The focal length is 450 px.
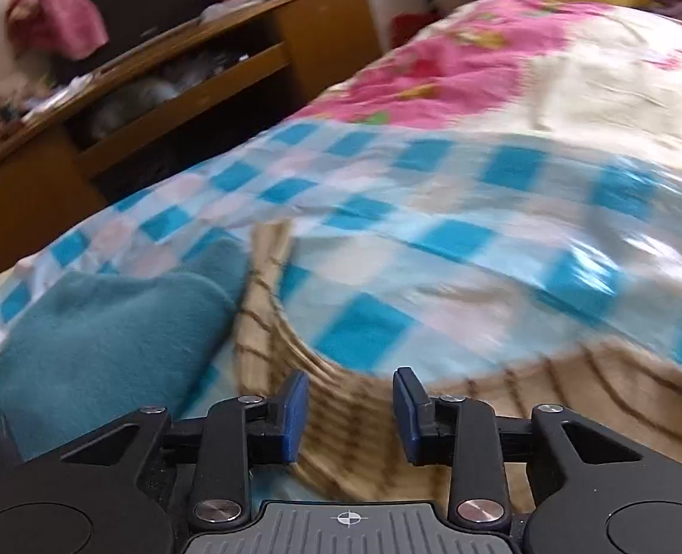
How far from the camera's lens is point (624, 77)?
499 millimetres

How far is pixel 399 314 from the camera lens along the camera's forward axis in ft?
1.023

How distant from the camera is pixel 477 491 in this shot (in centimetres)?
6.3

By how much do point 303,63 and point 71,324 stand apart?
3.502 feet

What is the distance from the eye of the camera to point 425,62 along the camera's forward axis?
2.328 ft

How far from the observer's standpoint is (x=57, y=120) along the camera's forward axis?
0.859m

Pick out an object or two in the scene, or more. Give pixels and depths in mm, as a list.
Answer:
- teal fleece [109, 337]: 316 mm
- pink floral quilt [500, 56]: 646 mm
- cluttered wooden desk [158, 96]: 986 mm

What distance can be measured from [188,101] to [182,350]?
89.4 centimetres

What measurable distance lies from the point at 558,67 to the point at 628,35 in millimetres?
253

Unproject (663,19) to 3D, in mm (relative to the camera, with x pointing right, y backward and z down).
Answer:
(727, -684, -584)

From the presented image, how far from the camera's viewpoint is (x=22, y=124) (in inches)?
34.50

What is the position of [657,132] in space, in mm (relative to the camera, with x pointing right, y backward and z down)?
(362, -397, -165)

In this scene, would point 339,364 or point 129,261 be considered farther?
point 129,261

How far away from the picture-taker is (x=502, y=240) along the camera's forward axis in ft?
1.117

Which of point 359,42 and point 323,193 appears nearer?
point 323,193

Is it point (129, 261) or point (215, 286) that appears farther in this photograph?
point (129, 261)

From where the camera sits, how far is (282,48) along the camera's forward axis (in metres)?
1.127

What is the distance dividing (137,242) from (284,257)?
8.73 inches
